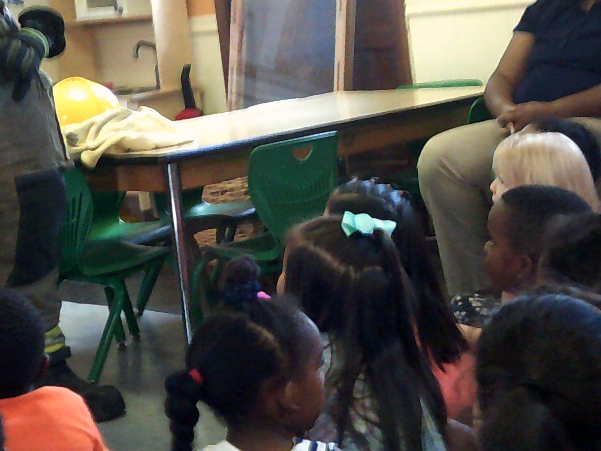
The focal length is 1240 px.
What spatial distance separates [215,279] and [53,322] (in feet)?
1.95

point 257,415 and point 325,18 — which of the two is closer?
point 257,415

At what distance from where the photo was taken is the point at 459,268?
3590mm

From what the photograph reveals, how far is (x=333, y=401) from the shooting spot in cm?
173

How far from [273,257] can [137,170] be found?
1.44ft

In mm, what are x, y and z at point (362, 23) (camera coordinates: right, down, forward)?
(269, -876, 5360)

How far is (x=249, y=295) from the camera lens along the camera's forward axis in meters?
1.60

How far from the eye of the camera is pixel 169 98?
19.4 ft

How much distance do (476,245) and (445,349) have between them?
171 cm

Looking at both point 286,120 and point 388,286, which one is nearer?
point 388,286

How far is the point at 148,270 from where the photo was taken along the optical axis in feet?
12.1

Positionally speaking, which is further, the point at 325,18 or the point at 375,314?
the point at 325,18

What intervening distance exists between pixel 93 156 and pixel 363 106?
1061 millimetres

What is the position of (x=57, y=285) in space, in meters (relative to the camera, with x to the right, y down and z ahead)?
(-0.59, 0.15, 3.02)

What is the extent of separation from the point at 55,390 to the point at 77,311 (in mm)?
2578

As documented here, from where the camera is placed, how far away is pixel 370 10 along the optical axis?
533cm

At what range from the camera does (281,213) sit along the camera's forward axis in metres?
3.34

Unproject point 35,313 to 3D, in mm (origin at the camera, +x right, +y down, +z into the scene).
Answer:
(-432, 145, 2013)

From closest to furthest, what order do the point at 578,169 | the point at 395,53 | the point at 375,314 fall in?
1. the point at 375,314
2. the point at 578,169
3. the point at 395,53

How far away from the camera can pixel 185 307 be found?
3.40m

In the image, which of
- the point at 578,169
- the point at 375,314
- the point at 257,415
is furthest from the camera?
the point at 578,169

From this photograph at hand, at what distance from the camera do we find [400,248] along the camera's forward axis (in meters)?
2.00

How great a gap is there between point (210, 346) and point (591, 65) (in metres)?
2.51
